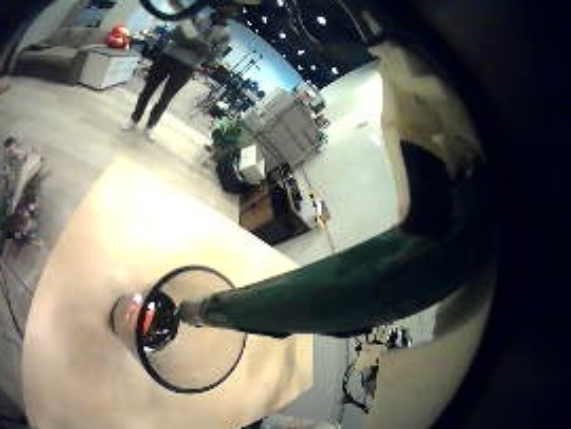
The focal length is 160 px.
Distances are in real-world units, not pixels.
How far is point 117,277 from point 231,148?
2100mm

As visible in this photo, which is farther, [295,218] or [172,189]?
[295,218]

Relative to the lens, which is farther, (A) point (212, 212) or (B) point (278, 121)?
(B) point (278, 121)

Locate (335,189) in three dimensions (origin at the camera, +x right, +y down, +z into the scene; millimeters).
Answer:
(595, -300, 1983)

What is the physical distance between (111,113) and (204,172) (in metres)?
1.37

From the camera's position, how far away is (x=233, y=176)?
1.86 metres

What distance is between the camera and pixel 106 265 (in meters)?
0.16

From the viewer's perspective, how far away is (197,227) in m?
0.43

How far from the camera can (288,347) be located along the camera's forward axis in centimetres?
58.9

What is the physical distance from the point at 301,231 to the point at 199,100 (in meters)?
3.49

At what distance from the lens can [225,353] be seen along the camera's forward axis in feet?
0.40

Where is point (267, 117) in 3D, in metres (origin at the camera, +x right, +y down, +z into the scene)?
(-0.132, -1.258, 1.958)

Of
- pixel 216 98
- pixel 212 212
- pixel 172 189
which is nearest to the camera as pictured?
pixel 172 189

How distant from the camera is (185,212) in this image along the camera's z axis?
0.41 meters

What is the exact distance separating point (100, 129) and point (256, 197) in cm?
190.3

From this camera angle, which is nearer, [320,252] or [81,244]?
[81,244]

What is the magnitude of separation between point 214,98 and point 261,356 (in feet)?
12.51

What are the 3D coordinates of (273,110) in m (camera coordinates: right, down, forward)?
(-0.040, -1.325, 1.930)

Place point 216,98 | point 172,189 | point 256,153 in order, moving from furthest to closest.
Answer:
point 216,98, point 256,153, point 172,189

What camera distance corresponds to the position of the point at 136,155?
100.0cm

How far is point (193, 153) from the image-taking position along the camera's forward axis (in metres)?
1.79

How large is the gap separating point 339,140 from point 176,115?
2.46 m

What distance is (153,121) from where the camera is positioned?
1.17 m
